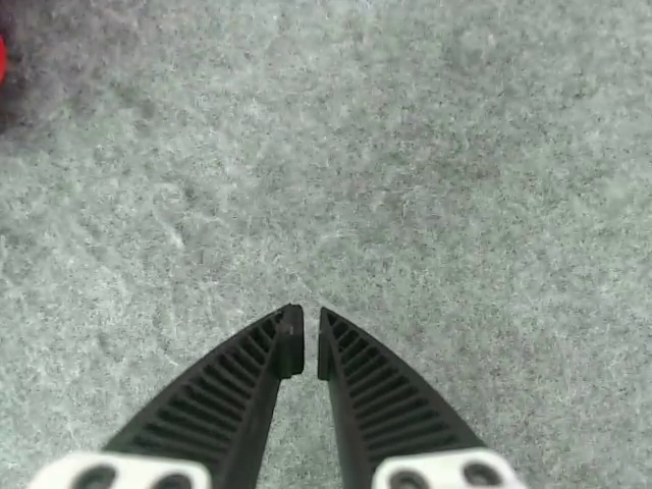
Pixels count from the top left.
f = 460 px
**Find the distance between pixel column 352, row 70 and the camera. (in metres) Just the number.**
0.202

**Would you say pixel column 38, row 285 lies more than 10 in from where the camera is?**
No.

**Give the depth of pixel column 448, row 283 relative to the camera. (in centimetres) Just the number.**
20.4

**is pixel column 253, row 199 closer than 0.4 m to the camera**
Yes.

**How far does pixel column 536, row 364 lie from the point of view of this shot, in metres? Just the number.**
0.205

